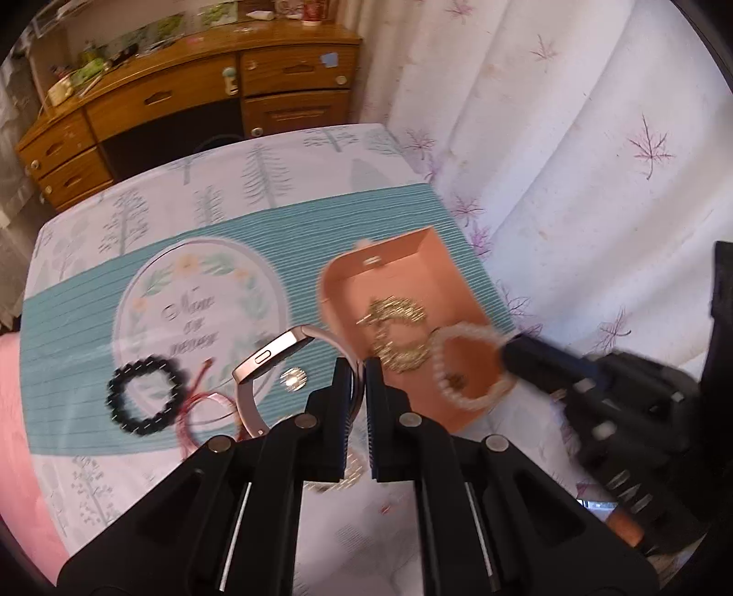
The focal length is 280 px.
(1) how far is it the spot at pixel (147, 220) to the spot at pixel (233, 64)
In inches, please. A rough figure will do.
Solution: 23 inches
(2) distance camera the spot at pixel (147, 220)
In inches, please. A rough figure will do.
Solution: 11 inches
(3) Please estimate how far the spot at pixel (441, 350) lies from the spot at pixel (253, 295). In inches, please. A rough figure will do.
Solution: 8 inches
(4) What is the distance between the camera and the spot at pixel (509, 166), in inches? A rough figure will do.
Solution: 15 inches
